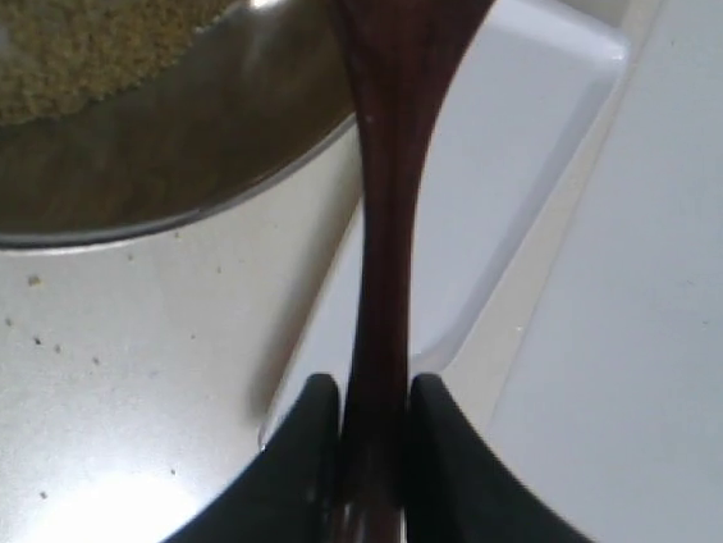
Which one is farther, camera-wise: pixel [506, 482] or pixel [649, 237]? pixel [649, 237]
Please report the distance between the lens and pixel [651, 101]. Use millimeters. 415
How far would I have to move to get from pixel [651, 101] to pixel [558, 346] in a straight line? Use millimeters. 265
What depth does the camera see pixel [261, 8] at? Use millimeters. 134
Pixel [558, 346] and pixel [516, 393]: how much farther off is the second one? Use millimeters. 95
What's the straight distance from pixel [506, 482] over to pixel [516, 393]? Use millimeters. 647
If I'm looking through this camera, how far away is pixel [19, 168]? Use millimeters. 106
